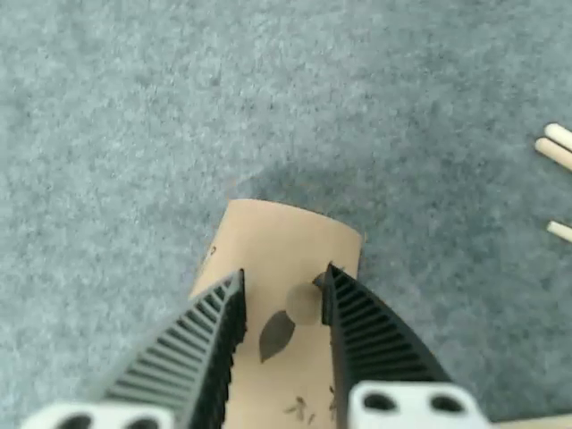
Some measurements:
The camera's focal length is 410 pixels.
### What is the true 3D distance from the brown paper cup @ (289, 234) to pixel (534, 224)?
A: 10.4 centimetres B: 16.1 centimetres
A

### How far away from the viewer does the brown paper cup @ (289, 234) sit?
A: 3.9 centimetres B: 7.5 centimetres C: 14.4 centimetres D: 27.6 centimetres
C

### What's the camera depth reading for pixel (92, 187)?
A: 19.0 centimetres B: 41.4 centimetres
A

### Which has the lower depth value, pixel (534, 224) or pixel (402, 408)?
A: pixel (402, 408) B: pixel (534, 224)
A

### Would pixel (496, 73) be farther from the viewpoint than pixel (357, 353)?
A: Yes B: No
A

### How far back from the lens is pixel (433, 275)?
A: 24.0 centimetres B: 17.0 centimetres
B

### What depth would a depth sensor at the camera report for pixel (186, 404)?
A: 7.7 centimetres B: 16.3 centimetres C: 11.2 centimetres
A

